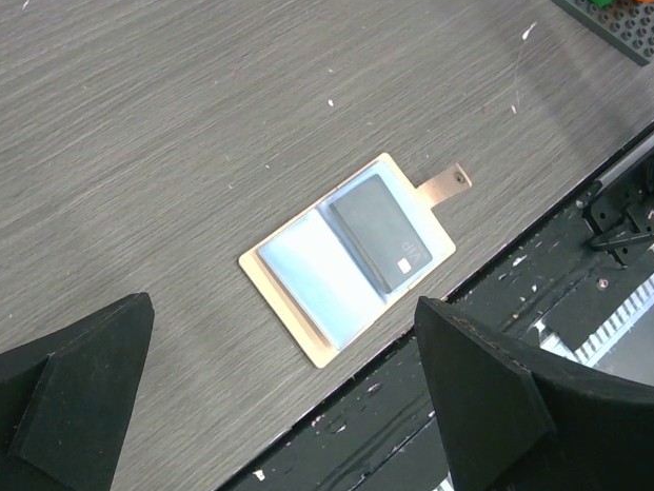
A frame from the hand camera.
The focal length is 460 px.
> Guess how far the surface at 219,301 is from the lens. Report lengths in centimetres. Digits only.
32.9
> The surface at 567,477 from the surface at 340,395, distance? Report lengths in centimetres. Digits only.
29.3
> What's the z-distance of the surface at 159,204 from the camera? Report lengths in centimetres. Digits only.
32.4
